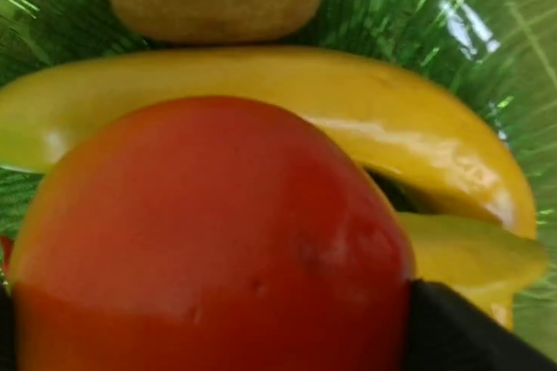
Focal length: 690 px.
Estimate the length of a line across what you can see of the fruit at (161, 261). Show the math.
True size ≈ 6.5 cm
Opposite edges: (12, 261), (412, 261)
Size in pixels = 412 − 12 = 400 px
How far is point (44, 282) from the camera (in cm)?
10.3
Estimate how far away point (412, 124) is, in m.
0.199
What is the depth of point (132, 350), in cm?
9.4
